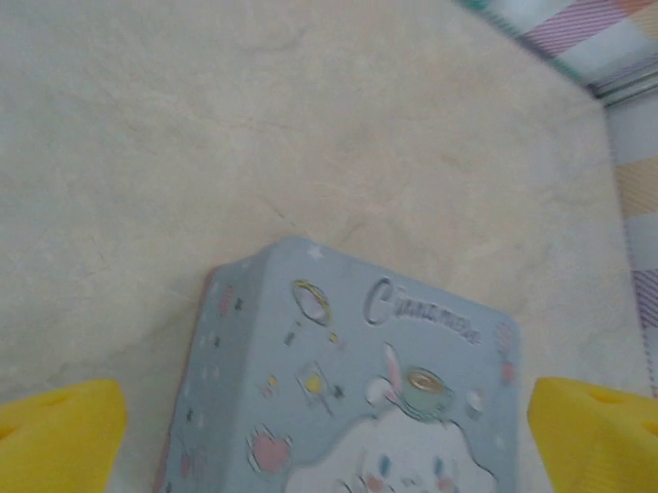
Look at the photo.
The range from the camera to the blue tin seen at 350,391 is 163mm.
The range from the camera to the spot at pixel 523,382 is 372mm.
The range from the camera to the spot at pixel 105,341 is 181mm.
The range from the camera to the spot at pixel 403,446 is 175mm.
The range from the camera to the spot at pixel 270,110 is 255mm.
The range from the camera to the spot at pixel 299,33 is 281mm.
